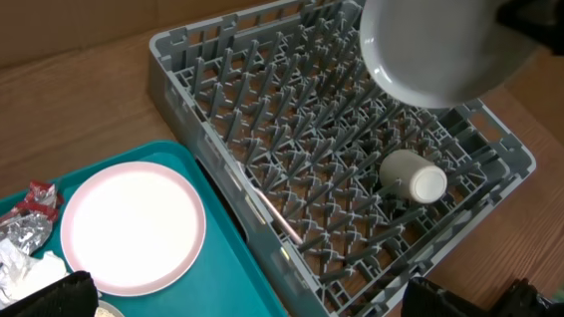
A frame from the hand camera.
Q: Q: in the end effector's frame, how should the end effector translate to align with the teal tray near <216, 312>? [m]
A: Left: 0.044m / down: 0.282m.
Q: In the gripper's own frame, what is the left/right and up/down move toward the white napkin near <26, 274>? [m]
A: Left: 0.259m / down: 0.195m.
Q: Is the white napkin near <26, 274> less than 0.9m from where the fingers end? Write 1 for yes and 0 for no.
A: 1
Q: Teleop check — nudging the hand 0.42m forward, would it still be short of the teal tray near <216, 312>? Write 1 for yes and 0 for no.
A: 0
